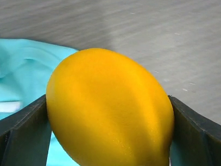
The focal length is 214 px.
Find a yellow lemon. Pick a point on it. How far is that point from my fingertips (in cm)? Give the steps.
Where the fingertips would meet: pixel (108, 100), depth ≈ 14.9 cm
Yellow lemon: pixel (110, 114), depth ≈ 10.0 cm
Forward = object depth − fingertip depth = 10.0 − 14.9 = -4.9 cm
Right of the fingertips ≈ 0.2 cm
Down from the fingertips ≈ 0.1 cm
Total distance = √(forward² + right² + down²) = √((-4.9)² + 0.2² + 0.1²) = 4.9 cm
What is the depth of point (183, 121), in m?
0.104
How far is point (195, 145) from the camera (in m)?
0.089
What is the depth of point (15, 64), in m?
0.248
